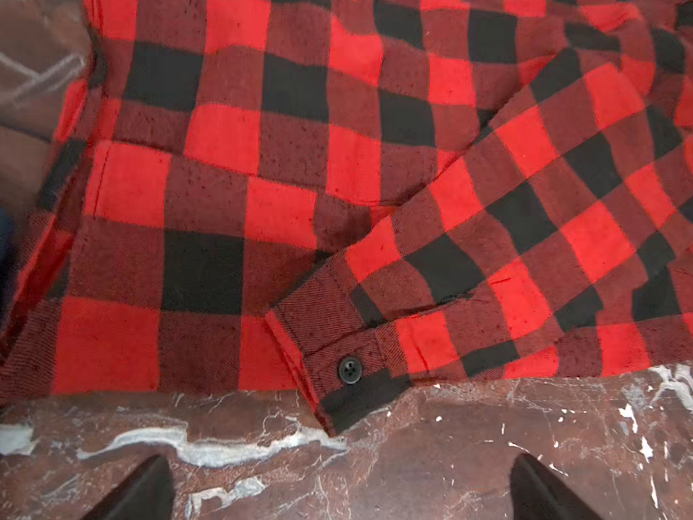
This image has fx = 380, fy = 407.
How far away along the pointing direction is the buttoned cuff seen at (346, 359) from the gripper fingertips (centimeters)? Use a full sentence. In the gripper's forward direction, the gap from the tips to the buttoned cuff seen at (346, 359) measures 8.7 centimeters.
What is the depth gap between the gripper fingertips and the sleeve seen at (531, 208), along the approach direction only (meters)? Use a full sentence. Looking down the gripper's axis, the fingertips are behind the sleeve seen at (531, 208) by 0.186 meters.
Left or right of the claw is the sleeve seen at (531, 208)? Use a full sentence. The sleeve seen at (531, 208) lies to the gripper's right.
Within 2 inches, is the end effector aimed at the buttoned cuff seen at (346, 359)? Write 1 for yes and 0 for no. 1
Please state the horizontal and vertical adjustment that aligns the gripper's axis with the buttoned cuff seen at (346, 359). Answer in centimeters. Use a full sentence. The alignment correction needed for the buttoned cuff seen at (346, 359) in gripper coordinates is 0.5 centimeters right and 3.6 centimeters down.
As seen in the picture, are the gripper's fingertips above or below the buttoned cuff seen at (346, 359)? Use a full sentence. The gripper's fingertips appear below the buttoned cuff seen at (346, 359) in the picture.
